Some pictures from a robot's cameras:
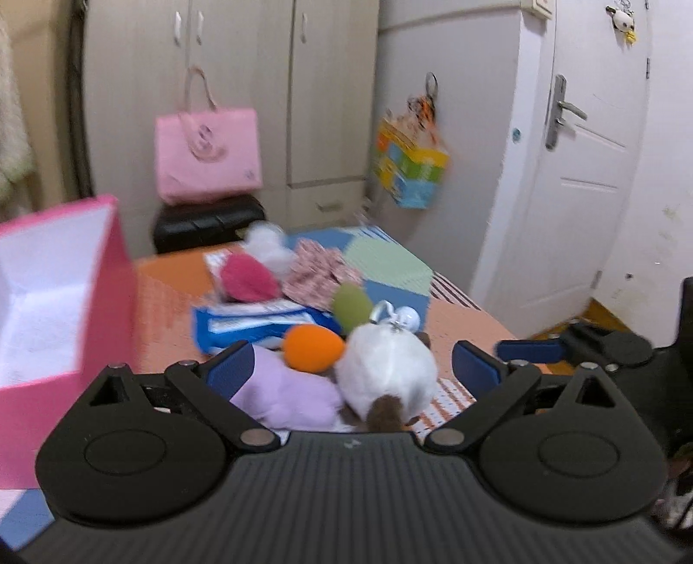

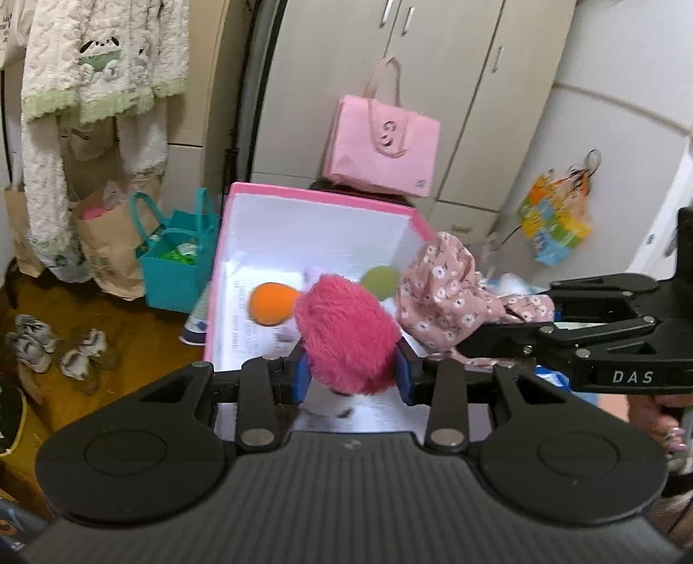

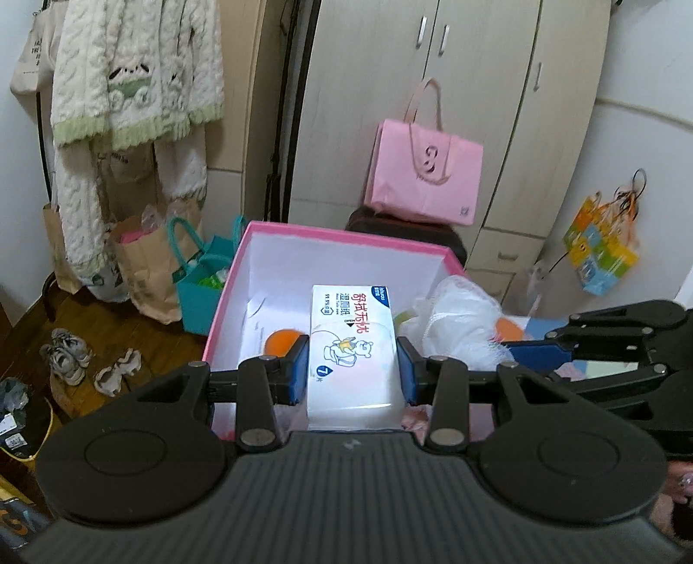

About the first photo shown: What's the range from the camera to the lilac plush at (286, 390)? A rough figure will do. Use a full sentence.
Relative to the camera, the lilac plush at (286, 390) sits at a depth of 0.21 m.
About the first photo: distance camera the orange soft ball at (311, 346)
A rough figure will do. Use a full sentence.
The range from the camera to the orange soft ball at (311, 346) is 0.24 m.
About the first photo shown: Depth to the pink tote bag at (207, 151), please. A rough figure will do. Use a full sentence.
From where the picture was taken, the pink tote bag at (207, 151) is about 0.84 m away.
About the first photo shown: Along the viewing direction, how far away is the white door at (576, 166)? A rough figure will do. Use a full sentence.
The white door at (576, 166) is at a depth of 0.82 m.
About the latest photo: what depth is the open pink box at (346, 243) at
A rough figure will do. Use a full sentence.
The camera's distance to the open pink box at (346, 243) comes out to 0.31 m.
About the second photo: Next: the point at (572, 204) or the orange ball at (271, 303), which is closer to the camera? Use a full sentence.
For the point at (572, 204) versus the orange ball at (271, 303), closer to the camera is the orange ball at (271, 303).
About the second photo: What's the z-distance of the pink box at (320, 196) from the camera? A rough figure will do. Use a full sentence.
The distance between the lens and the pink box at (320, 196) is 0.33 m.
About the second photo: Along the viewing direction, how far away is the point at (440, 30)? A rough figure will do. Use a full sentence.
The point at (440, 30) appears at a camera distance of 0.79 m.
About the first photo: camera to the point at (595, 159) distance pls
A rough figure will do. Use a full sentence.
The point at (595, 159) lies at roughly 0.85 m from the camera.
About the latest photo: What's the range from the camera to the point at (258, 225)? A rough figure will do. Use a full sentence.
Looking through the camera, the point at (258, 225) is about 0.29 m away.
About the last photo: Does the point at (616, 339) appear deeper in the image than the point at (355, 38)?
no
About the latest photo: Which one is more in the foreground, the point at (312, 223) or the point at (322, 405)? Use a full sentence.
Comparing how far the point at (312, 223) and the point at (322, 405) are from the camera, the nearer is the point at (322, 405).
